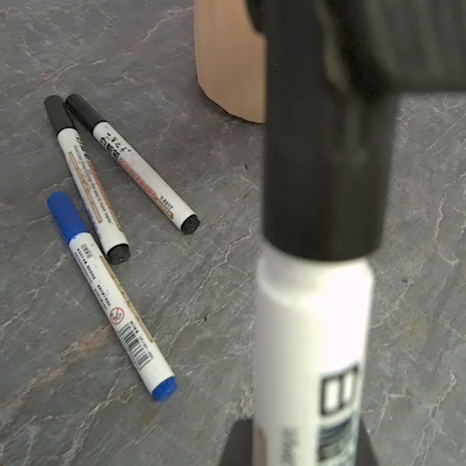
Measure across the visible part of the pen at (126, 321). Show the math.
Physical size: about 13.8 cm
Opposite edges: (52, 193), (169, 396)
Size in pixels = sqrt((169 - 52)^2 + (396 - 193)^2) = 234 px
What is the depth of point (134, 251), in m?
0.300
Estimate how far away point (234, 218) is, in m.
0.339
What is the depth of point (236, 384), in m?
0.267
